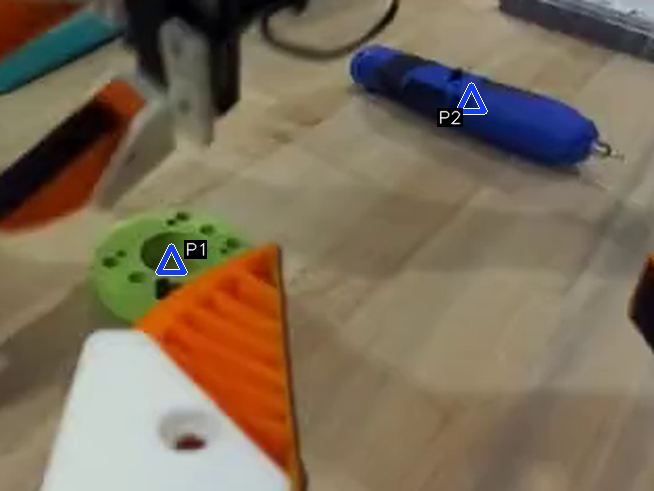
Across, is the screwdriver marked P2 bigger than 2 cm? yes
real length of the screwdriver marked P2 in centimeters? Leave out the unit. 22.5
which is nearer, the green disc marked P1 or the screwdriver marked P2 green disc
